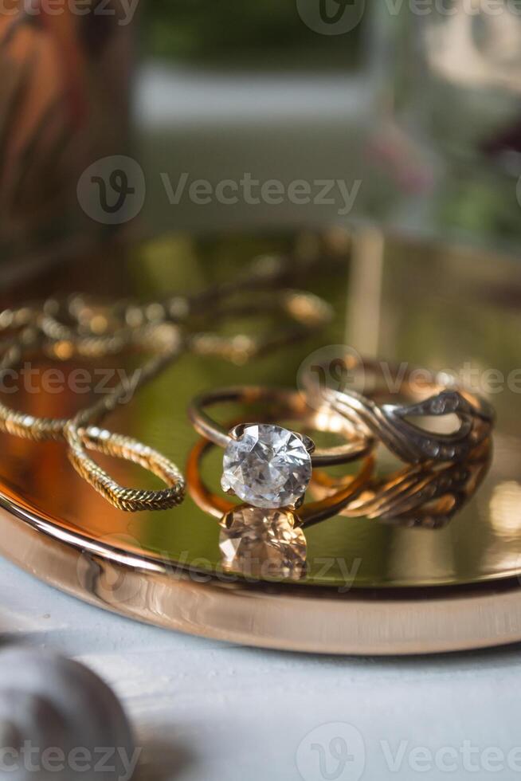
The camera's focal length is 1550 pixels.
approx. length of the textured gold ring at pixel x=401, y=415: 0.021 m
the diamond ring at pixel x=274, y=445 distance to camera: 0.156 m
